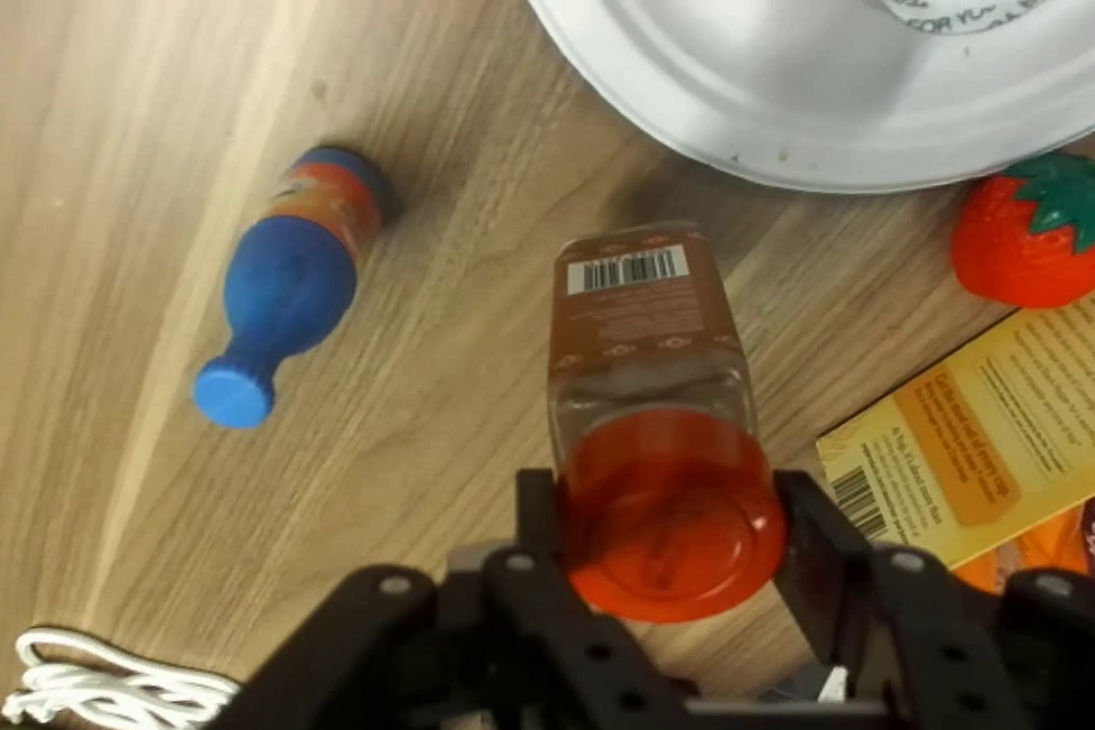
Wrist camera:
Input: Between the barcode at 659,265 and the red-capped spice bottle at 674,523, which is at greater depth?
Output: the barcode
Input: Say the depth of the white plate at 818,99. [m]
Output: approximately 0.228 meters
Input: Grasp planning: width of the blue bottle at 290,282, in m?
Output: approximately 0.031 meters
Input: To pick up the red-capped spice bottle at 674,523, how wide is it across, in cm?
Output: approximately 4.2 centimeters
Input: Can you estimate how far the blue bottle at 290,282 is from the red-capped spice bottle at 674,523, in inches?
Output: approximately 4.4 inches
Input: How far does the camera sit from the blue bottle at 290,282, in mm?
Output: approximately 203 millimeters
